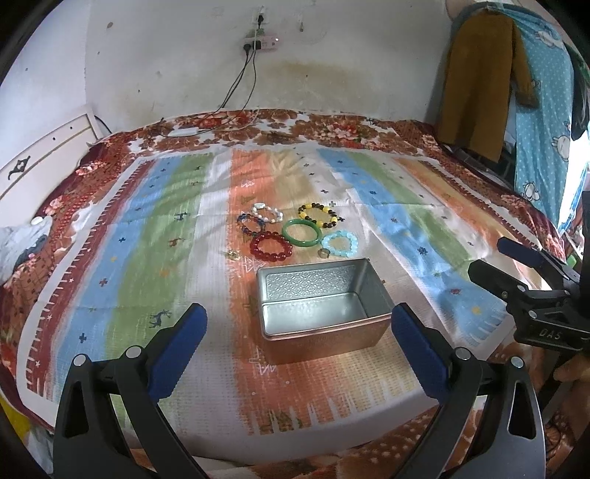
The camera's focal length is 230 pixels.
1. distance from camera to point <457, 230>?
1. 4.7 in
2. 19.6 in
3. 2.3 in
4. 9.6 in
2
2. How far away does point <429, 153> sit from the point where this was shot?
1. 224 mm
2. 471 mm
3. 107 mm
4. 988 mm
4
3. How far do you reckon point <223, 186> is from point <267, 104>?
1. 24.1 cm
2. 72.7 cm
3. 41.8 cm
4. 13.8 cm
2
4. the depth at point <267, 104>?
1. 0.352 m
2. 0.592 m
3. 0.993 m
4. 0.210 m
3
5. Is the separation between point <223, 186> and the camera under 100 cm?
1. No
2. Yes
2
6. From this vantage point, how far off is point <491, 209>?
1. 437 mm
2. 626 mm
2
